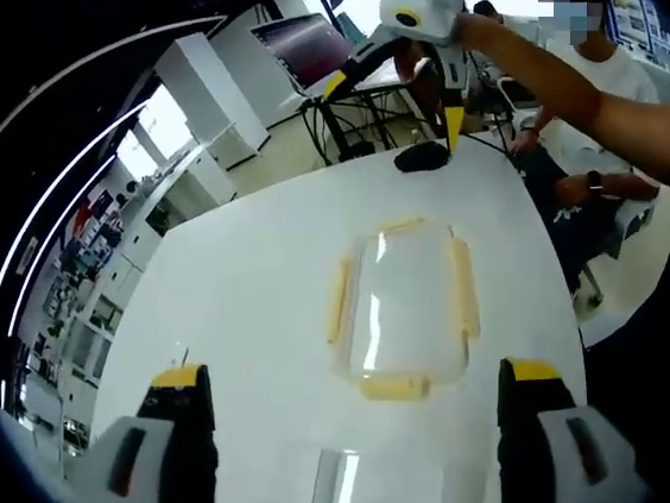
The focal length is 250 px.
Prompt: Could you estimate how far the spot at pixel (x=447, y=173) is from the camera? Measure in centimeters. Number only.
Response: 36.9

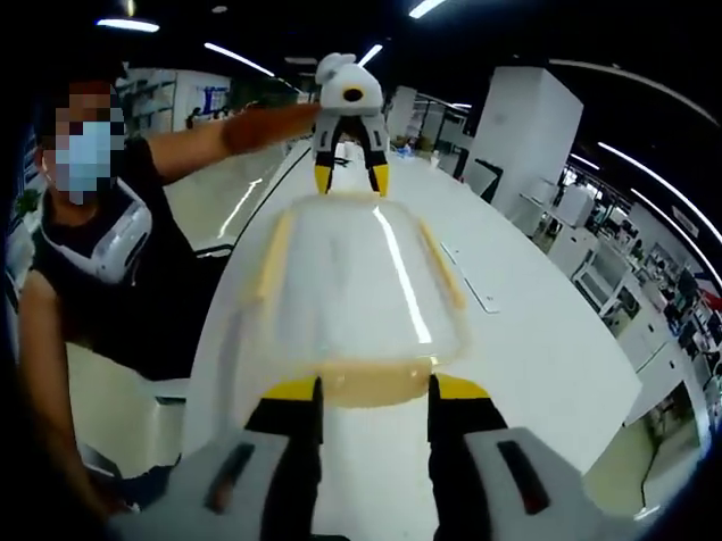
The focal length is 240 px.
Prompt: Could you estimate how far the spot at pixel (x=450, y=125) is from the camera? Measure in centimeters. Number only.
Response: 552.5

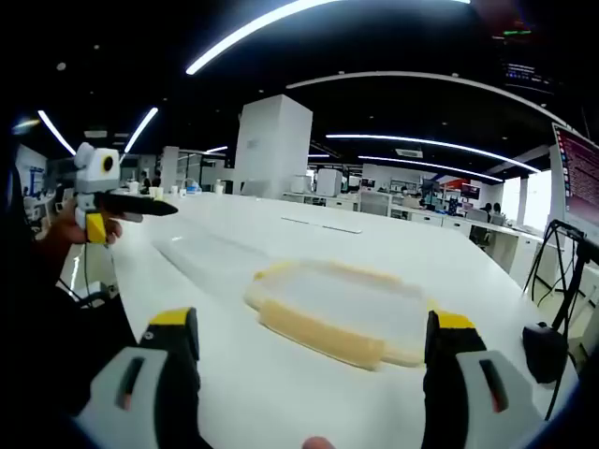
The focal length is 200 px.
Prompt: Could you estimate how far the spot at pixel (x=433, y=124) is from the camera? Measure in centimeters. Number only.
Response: 322.2

